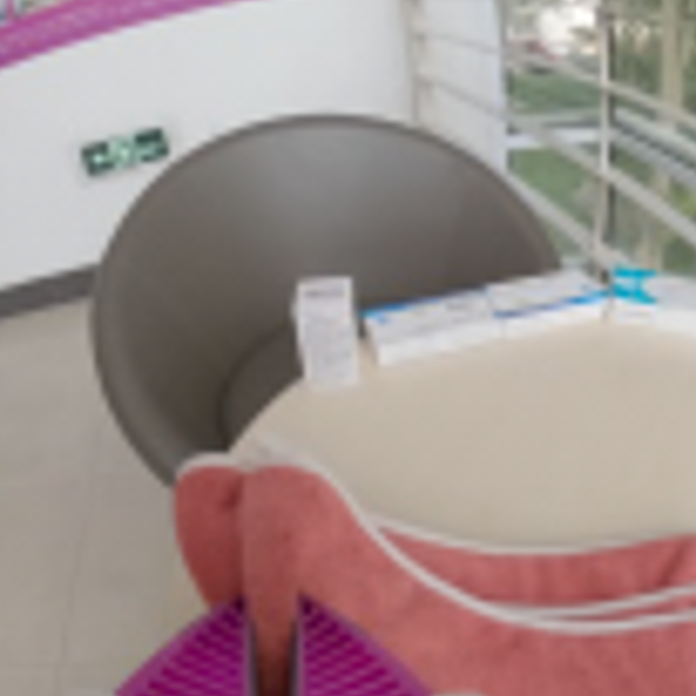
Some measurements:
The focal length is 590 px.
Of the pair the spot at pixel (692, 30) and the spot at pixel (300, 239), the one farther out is the spot at pixel (692, 30).
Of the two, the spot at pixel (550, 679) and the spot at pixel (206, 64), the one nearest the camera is the spot at pixel (550, 679).
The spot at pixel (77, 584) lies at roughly 47.0 inches from the camera.
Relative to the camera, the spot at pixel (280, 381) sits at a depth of 40.2 inches.
